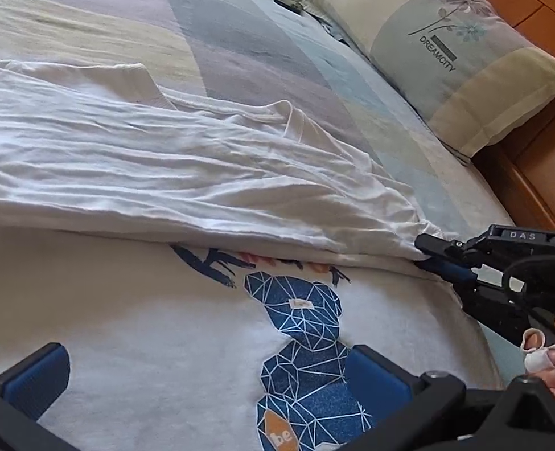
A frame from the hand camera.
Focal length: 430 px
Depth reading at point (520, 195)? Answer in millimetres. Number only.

816

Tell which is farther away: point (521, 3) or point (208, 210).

point (521, 3)

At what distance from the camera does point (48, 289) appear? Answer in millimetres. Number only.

166

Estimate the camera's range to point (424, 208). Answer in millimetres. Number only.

505

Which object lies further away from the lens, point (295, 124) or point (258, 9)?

point (258, 9)

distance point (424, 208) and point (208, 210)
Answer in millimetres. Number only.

340

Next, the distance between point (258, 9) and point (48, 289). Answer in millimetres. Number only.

765

